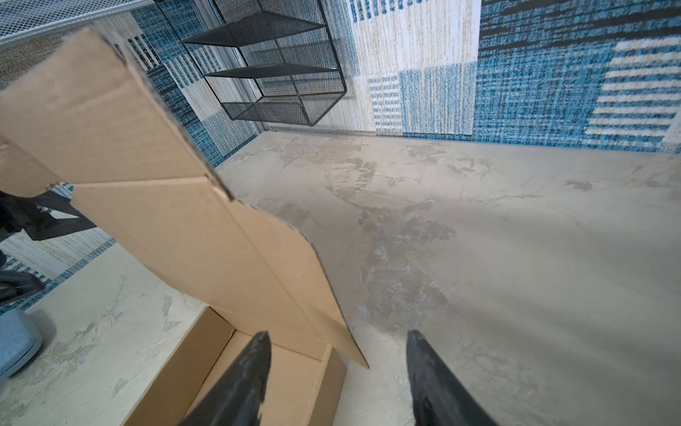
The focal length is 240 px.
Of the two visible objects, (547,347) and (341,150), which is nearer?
(547,347)

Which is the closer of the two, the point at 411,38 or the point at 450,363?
the point at 450,363

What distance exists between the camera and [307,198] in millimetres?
437

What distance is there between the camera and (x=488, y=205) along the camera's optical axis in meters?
0.30

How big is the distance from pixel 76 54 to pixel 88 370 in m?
0.43

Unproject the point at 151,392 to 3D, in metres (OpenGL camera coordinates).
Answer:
(-0.168, -0.153, -0.217)

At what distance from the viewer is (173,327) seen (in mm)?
325

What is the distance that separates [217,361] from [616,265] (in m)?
0.41

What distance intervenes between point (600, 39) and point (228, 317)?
512 millimetres

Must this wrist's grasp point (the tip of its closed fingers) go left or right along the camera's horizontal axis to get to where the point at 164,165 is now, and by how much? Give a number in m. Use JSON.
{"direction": "left", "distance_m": 0.066}

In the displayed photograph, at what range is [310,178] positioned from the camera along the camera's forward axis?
0.48 metres

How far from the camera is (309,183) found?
1.538 ft

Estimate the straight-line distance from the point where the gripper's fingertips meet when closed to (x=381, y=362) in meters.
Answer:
0.15

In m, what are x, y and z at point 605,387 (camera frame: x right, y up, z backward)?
(0.187, -0.115, -0.166)

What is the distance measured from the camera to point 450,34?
36.1 centimetres

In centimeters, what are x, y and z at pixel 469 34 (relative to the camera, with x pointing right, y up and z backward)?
(19.3, 23.9, -34.7)

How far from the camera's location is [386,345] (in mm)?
227

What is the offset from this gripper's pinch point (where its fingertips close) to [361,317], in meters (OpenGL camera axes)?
(0.026, -0.054, -0.158)

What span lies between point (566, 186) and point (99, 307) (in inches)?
27.99

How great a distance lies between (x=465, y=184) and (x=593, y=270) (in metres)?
0.16

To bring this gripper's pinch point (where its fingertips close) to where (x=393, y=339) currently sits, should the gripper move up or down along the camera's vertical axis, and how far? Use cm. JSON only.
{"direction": "down", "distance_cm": 6.4}

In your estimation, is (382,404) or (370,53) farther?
(370,53)

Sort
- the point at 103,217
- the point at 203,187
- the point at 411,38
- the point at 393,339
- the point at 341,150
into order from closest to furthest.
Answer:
the point at 203,187 < the point at 103,217 < the point at 393,339 < the point at 411,38 < the point at 341,150

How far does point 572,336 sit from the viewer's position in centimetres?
19.0

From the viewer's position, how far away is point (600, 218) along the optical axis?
0.25 meters

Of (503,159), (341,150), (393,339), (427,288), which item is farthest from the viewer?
(341,150)

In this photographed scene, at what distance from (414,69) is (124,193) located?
44.8 cm
